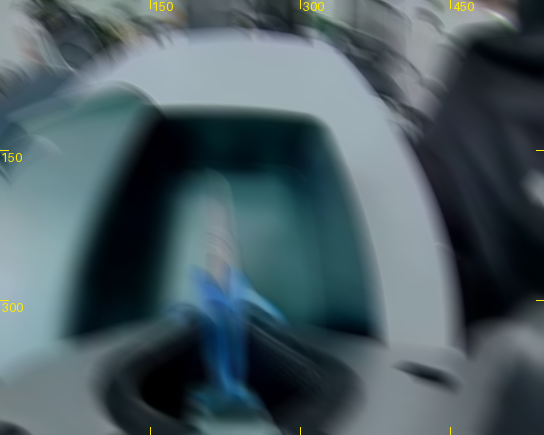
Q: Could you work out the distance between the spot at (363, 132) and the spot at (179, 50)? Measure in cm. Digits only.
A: 41.6
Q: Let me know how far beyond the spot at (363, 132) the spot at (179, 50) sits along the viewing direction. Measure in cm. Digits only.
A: 6.9
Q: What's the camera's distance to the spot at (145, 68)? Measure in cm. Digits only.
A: 26.5
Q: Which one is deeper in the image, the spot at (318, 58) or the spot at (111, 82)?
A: spot at (318, 58)
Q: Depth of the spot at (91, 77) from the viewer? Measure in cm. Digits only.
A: 25.1
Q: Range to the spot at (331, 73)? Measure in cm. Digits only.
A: 31.6
